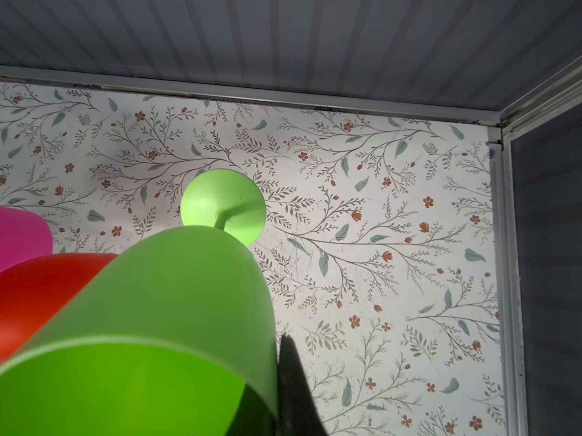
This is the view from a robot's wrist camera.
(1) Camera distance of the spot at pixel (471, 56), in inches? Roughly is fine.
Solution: About 14 inches.
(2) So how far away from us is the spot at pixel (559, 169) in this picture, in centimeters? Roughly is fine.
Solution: The spot at pixel (559, 169) sits about 39 centimeters away.
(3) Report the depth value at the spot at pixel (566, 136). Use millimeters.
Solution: It's about 385 millimeters away.
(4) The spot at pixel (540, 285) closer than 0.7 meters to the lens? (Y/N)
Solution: Y
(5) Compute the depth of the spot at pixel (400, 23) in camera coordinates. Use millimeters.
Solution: It's roughly 319 millimeters from the lens.
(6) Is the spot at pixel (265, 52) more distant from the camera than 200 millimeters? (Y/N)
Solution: Y
